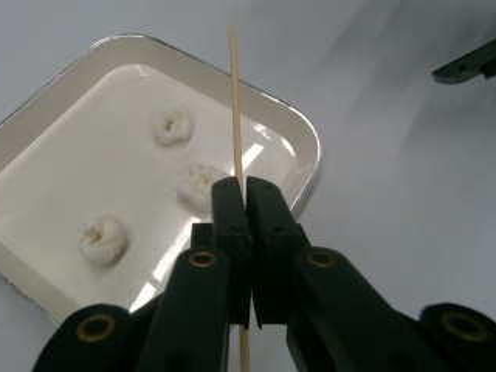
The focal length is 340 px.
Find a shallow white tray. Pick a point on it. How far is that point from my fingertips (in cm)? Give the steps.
Where the fingertips would meet: at (236, 208), depth ≈ 11.4 cm
Shallow white tray: at (72, 165), depth ≈ 18.5 cm
Ahead = object depth - fingertip depth = 18.5 - 11.4 = 7.1 cm
Right of the fingertips ≈ -8.4 cm
Down from the fingertips ≈ -1.9 cm
Total distance = √(ahead² + right² + down²) = √(7.1² + (-8.4)² + (-1.9)²) = 11.2 cm
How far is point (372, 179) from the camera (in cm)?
18.5
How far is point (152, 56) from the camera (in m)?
0.210
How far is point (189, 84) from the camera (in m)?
0.208
